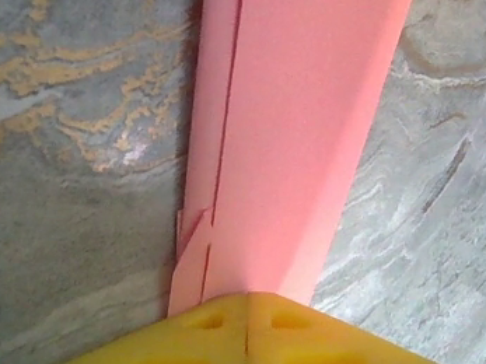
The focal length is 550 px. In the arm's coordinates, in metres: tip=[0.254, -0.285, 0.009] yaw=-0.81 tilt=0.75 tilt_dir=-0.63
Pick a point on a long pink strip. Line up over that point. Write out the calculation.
Long pink strip: pixel (318, 62)
Spot straight below the gripper: (235, 321)
Gap right in the picture: about 0.016 m
Gap up in the picture: about 0.043 m
Picture right, in the arm's axes = (cos(yaw), sin(yaw)) = (cos(-0.81), sin(-0.81)) = (0.689, -0.724)
Picture up, in the arm's axes = (-sin(yaw), cos(yaw)) = (0.724, 0.689)
Move = gap right * picture right + gap up * picture up = 0.016 * (0.689, -0.724) + 0.043 * (0.724, 0.689) = (0.042, 0.018) m
Goal = tip + move = (0.254, -0.285) + (0.042, 0.018) = (0.296, -0.267) m
Length of the move = sqrt(0.042^2 + 0.018^2) = 0.046 m
Lined up before moving (within 0.02 m)? 0.046 >= 0.02, so no
